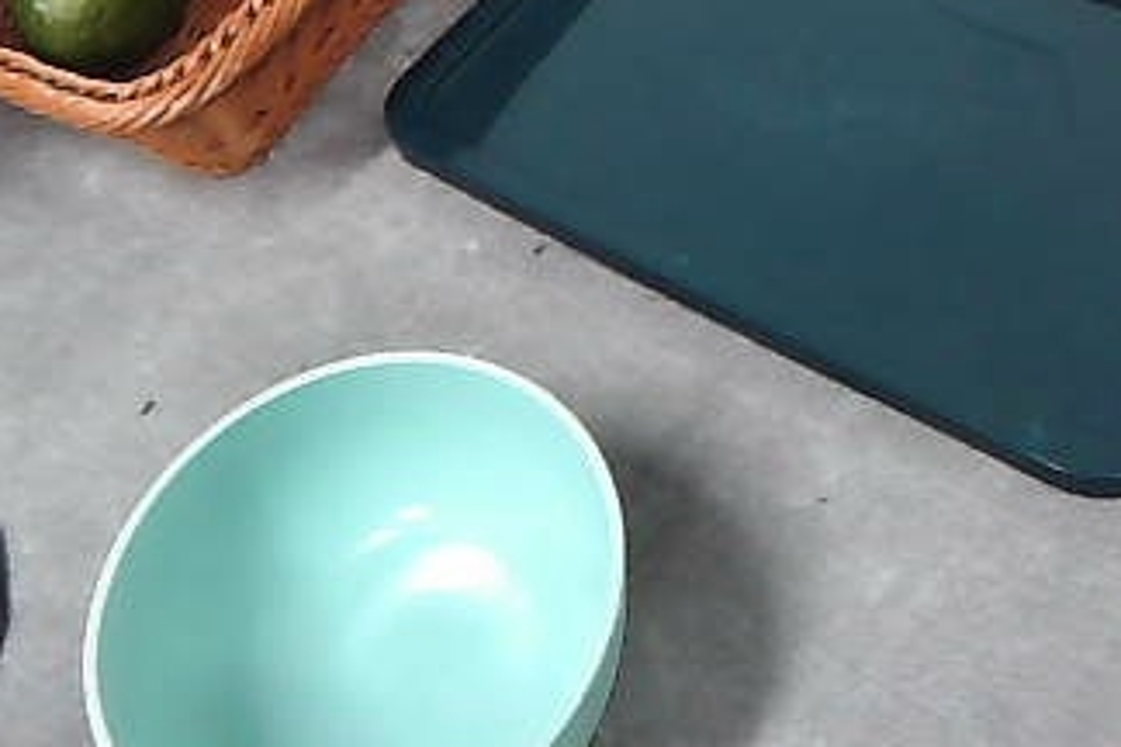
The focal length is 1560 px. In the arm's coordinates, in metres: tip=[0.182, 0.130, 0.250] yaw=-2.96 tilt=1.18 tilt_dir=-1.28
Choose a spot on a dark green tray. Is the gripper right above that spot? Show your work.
Dark green tray: at (1015, 185)
Going straight down, the gripper lands: below the image
Gap right in the image ~ 0.067 m
Gap up in the image ~ 0.241 m
Image right, in the arm's axes = (cos(yaw), sin(yaw)) = (cos(-2.96), sin(-2.96)) = (-0.984, -0.181)
Image up, in the arm's axes = (-sin(yaw), cos(yaw)) = (0.181, -0.984)
Move = gap right * image right + gap up * image up = 0.067 * (-0.984, -0.181) + 0.241 * (0.181, -0.984) = (-0.022, -0.249) m
Target = tip + move = (0.182, 0.130) + (-0.022, -0.249) = (0.160, -0.119) m
Distance to move = sqrt((-0.022)**2 + (-0.249)**2) = 0.250 m
Lined up (within 0.02 m)? 0.250 >= 0.02, so no
